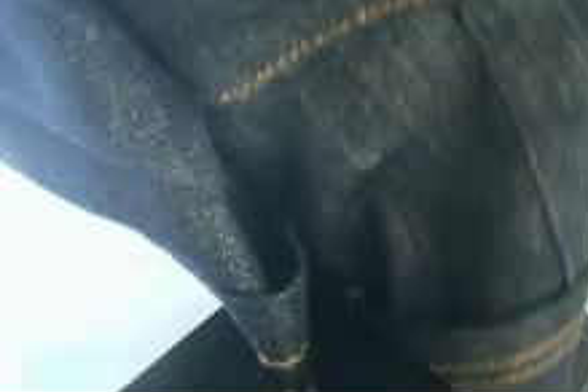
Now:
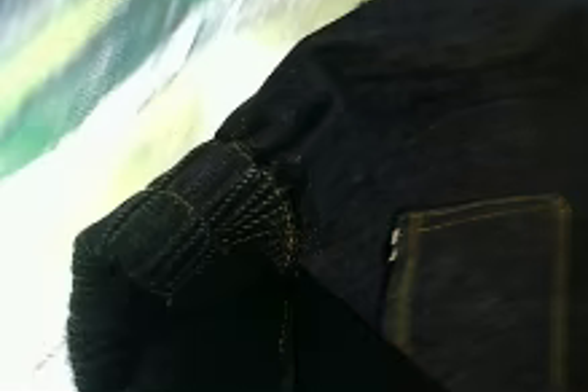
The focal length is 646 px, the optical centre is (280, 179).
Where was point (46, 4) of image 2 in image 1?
out of view
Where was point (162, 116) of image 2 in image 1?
out of view
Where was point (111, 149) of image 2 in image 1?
out of view
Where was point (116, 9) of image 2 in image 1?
out of view
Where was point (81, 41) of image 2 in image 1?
out of view
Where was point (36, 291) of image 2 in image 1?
out of view
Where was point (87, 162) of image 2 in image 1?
out of view
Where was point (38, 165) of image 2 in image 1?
out of view
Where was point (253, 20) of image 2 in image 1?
out of view
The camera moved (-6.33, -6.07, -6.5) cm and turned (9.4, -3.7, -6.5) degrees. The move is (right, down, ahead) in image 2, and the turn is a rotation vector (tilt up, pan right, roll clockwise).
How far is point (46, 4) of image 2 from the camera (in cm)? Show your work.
Same point in image 1: out of view, so can't triangulate
Depth ≈ 18.6 cm
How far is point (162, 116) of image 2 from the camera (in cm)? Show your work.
Same point in image 1: out of view, so can't triangulate
Depth ≈ 21.3 cm
